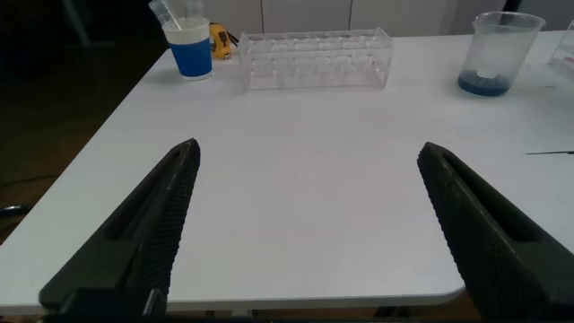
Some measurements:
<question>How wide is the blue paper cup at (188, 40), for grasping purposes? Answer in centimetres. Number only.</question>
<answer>6.2</answer>
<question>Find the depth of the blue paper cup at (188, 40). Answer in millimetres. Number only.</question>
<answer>474</answer>
